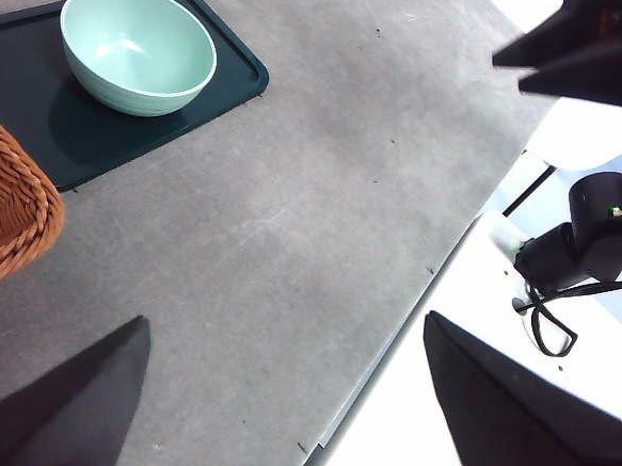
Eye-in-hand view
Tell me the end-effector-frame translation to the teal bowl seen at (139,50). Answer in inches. 5.5 in to the left, 2.1 in up, 14.5 in forward
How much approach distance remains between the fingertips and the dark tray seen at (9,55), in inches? 12.0 in
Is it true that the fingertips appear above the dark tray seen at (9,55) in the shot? no
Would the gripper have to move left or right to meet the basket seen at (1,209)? left
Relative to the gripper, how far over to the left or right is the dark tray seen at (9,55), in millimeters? 225 mm to the left
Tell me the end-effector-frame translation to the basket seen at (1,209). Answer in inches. 7.0 in to the left, 1.3 in down, 6.9 in forward
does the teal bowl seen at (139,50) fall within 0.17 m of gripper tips no
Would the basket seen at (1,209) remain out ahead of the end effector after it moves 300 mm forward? no
